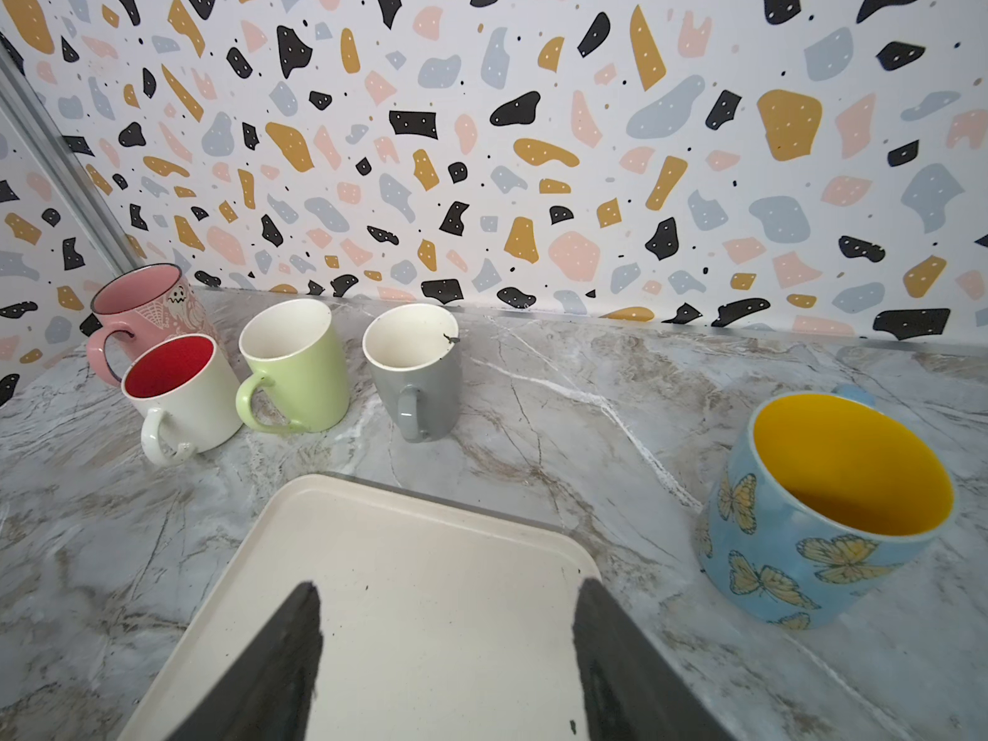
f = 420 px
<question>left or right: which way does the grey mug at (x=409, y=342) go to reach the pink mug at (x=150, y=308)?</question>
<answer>left</answer>
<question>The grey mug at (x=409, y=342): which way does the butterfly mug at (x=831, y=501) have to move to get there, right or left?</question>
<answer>left</answer>
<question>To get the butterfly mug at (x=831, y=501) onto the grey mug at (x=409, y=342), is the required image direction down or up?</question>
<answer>up</answer>
